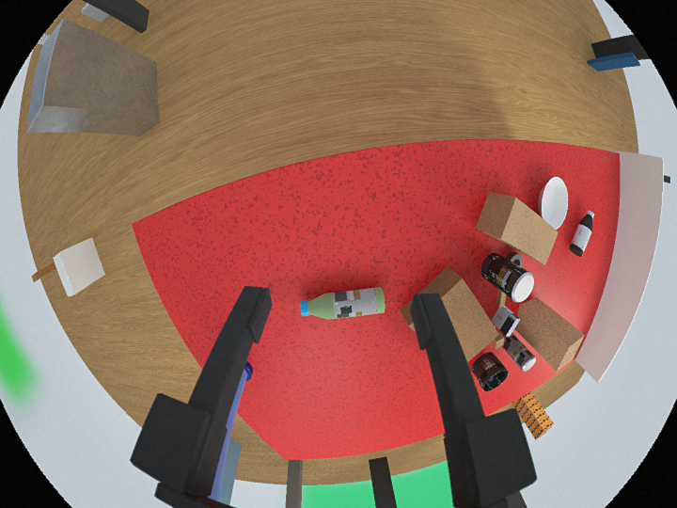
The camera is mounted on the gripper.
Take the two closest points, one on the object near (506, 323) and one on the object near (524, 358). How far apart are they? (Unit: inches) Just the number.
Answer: 3
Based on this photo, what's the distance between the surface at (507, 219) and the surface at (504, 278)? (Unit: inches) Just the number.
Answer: 5
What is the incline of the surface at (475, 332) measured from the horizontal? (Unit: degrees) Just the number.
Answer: 0
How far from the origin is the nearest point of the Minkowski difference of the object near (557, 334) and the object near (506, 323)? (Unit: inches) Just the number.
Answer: 3
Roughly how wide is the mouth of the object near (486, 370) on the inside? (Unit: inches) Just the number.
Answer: 4
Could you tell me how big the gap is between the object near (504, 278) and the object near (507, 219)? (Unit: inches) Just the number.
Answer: 1
